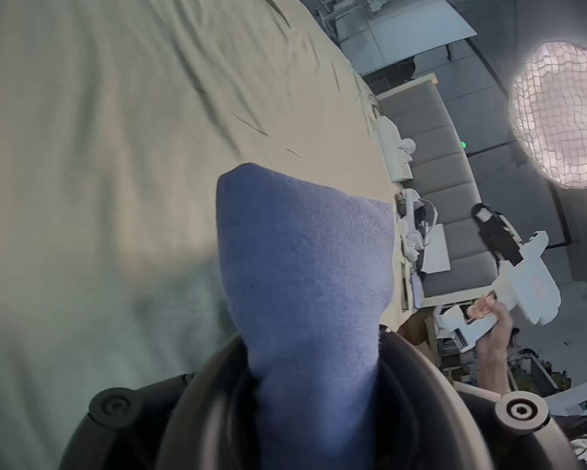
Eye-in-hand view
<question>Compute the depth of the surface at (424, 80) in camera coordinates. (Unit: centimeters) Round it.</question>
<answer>105 cm</answer>
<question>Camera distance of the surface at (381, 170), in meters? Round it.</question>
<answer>0.85 m</answer>
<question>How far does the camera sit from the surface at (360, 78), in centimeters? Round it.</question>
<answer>104 cm</answer>
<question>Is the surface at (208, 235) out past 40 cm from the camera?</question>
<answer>No</answer>
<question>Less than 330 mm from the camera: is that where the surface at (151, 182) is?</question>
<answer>Yes</answer>
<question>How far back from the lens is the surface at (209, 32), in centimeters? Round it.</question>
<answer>26 cm</answer>
